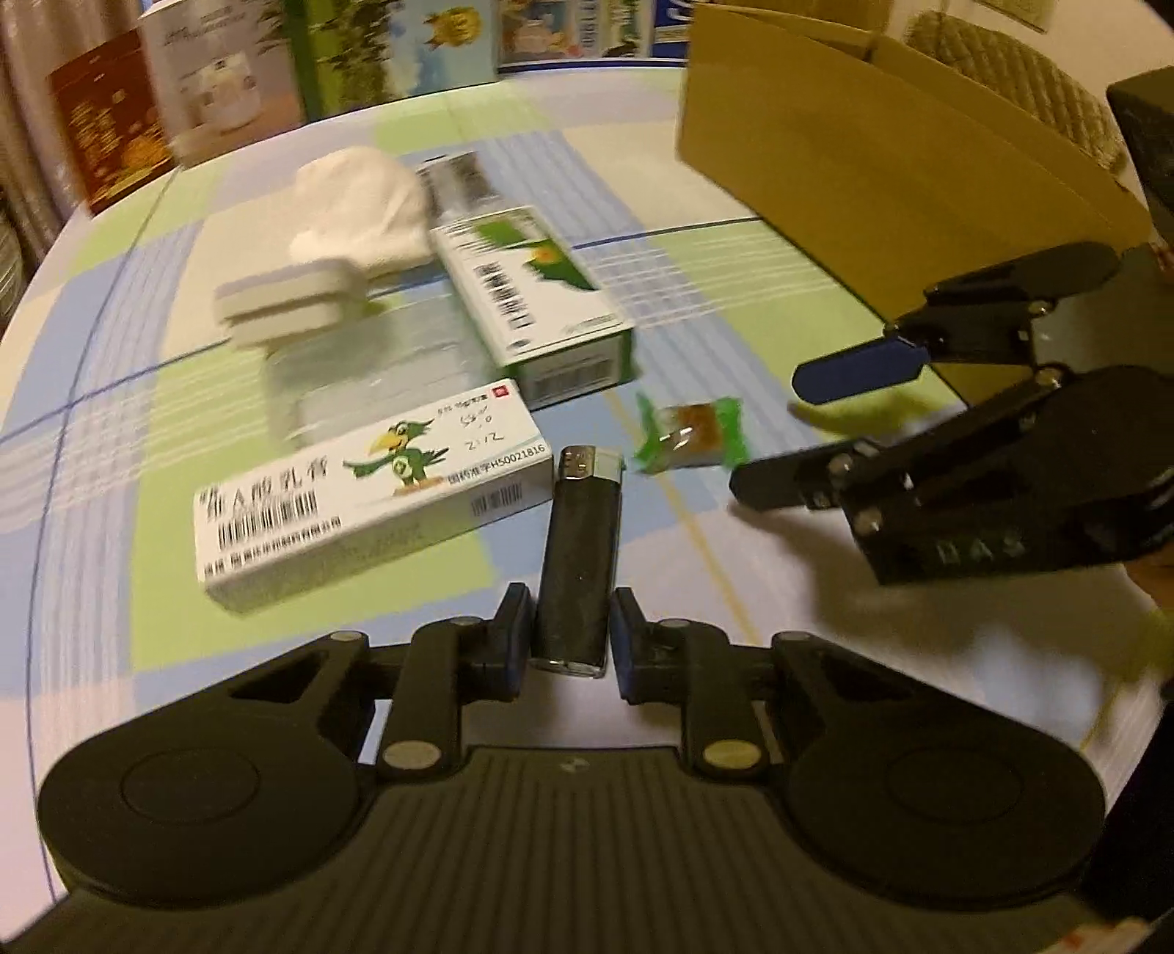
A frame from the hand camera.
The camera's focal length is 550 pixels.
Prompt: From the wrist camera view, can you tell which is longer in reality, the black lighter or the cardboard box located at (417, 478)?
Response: cardboard box

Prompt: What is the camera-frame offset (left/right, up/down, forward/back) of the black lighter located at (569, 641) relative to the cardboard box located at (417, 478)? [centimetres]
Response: right: 4.7 / down: 4.5 / back: 2.0

